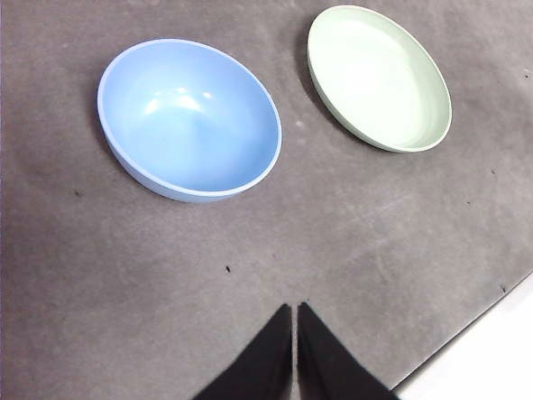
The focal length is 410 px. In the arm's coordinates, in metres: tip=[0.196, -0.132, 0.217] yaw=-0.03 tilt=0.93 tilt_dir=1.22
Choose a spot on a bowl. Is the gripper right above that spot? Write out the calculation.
Bowl: at (189, 116)
Going straight down, the gripper lands at: (185, 390)
Gap right in the picture ≈ -0.027 m
Gap up in the picture ≈ 0.216 m
Picture right, in the arm's axes = (cos(yaw), sin(yaw)) = (cos(-0.03), sin(-0.03)) = (1.000, -0.030)
Picture up, in the arm's axes = (-sin(yaw), cos(yaw)) = (0.030, 1.000)
Move = gap right × picture right + gap up × picture up = -0.027 × (1.000, -0.030) + 0.216 × (0.030, 1.000) = (-0.021, 0.217) m
New position = tip + move = (0.196, -0.132) + (-0.021, 0.217) = (0.175, 0.085) m
Distance to move = √((-0.021)² + 0.217²) = 0.218 m
Lined up (within 0.02 m)? 0.218 ≥ 0.02, so no
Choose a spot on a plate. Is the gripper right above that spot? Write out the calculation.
Plate: at (379, 76)
Going straight down, the gripper lands at: (185, 390)
Gap right in the picture ≈ 0.188 m
Gap up in the picture ≈ 0.363 m
Picture right, in the arm's axes = (cos(yaw), sin(yaw)) = (cos(-0.03), sin(-0.03)) = (1.000, -0.030)
Picture up, in the arm's axes = (-sin(yaw), cos(yaw)) = (0.030, 1.000)
Move = gap right × picture right + gap up × picture up = 0.188 × (1.000, -0.030) + 0.363 × (0.030, 1.000) = (0.199, 0.357) m
New position = tip + move = (0.196, -0.132) + (0.199, 0.357) = (0.395, 0.225) m
Distance to move = √(0.199² + 0.357²) = 0.409 m
Lined up (within 0.02 m)? 0.409 ≥ 0.02, so no
